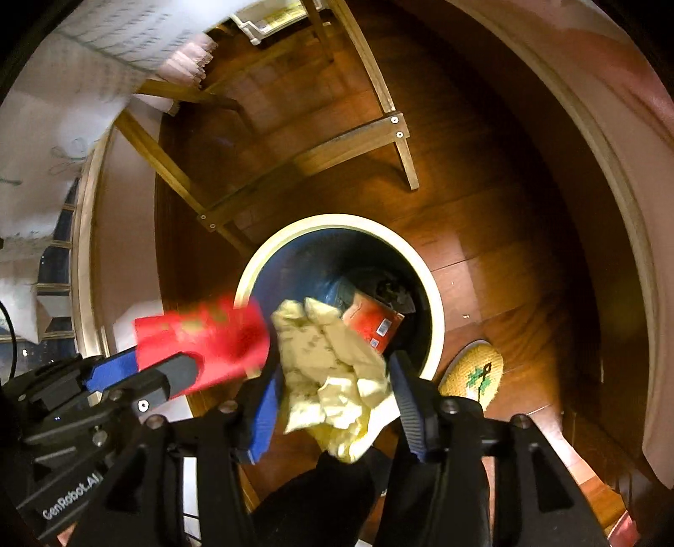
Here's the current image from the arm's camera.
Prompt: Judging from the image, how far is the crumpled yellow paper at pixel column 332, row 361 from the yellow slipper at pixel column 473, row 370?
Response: around 15.0 inches

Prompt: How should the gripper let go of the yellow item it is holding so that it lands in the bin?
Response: Center it over the bin, then release

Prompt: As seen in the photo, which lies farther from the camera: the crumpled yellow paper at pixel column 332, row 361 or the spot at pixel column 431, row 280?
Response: the spot at pixel column 431, row 280

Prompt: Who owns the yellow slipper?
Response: Can't tell from the photo

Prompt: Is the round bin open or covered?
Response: Open

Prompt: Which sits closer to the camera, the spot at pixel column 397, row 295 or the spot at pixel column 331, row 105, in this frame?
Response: the spot at pixel column 397, row 295

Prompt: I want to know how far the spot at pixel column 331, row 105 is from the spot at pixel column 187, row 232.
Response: around 21.0 inches

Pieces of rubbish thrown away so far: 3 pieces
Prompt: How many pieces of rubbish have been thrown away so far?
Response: So far, 3 pieces of rubbish have been thrown away.

